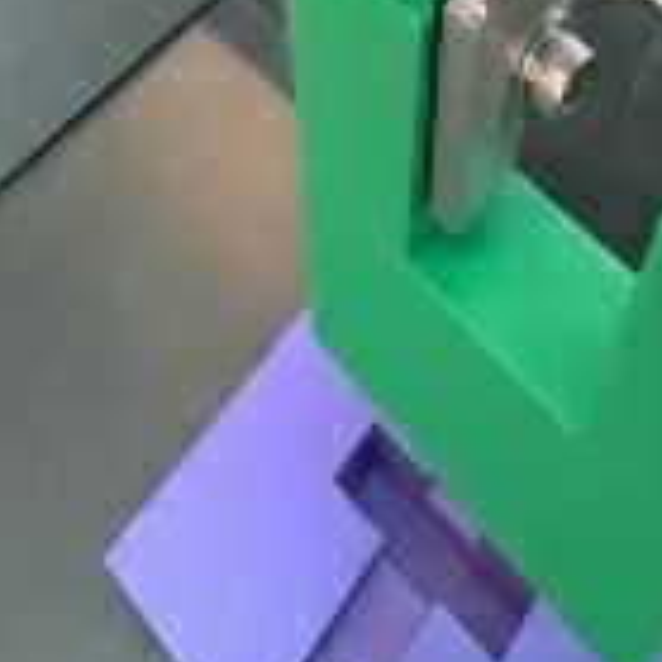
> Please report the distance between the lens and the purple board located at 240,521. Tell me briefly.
About 375mm.
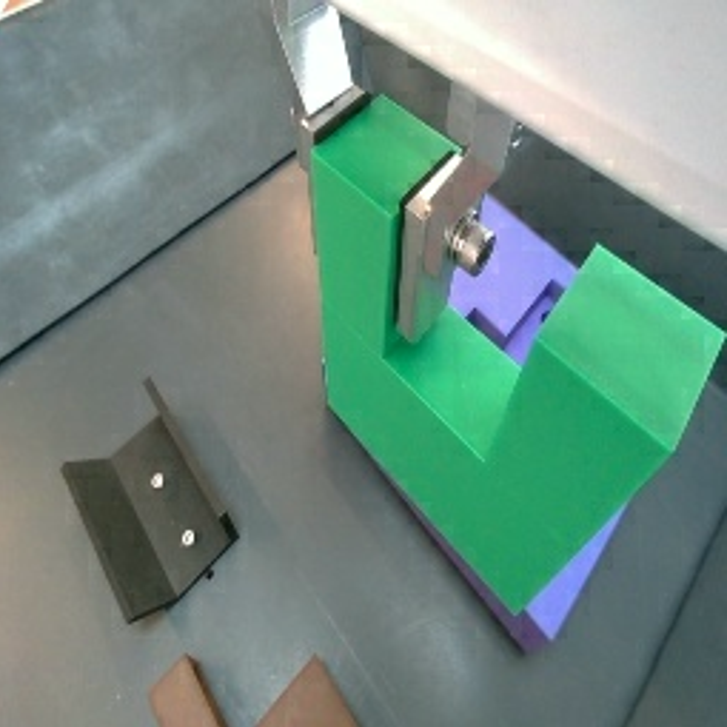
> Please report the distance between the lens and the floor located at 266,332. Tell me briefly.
About 456mm.
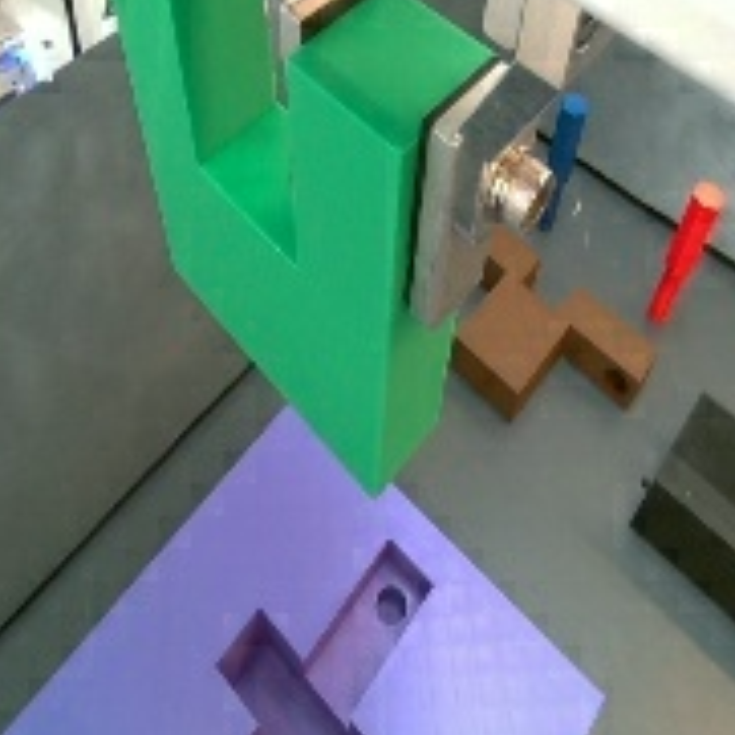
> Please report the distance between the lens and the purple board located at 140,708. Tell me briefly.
About 334mm.
